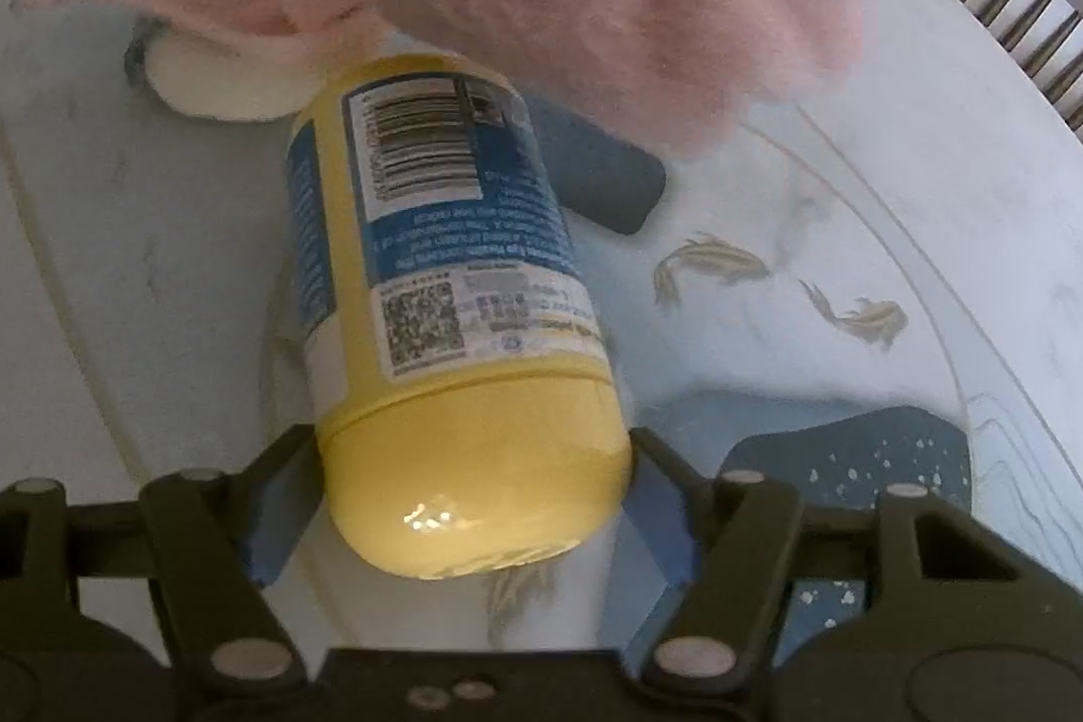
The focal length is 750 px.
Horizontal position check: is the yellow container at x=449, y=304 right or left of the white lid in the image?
right
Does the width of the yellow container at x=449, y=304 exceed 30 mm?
yes
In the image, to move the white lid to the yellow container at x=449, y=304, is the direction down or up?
down
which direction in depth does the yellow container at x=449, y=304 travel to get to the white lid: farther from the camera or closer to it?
farther
